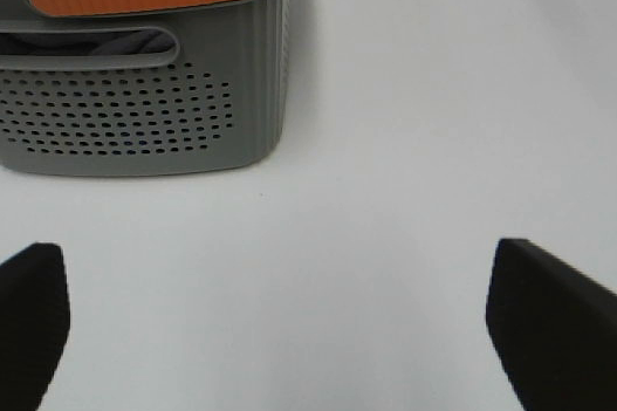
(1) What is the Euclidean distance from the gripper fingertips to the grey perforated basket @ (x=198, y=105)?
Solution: 26.8 centimeters
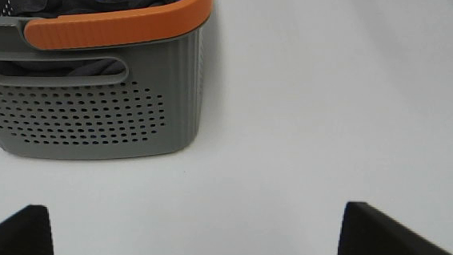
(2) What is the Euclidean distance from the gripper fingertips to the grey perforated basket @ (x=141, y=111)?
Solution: 26.8 centimeters
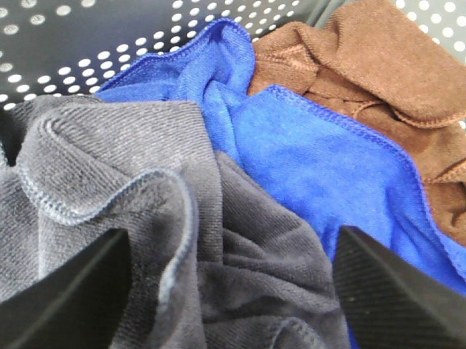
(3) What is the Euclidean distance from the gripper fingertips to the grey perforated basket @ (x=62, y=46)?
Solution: 11.8 centimeters
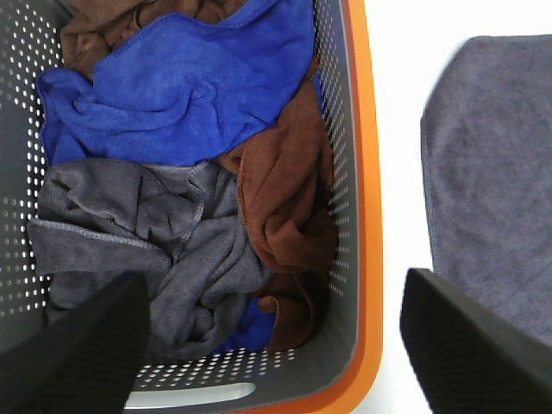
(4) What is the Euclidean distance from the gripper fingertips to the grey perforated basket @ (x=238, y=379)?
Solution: 20.0 centimeters
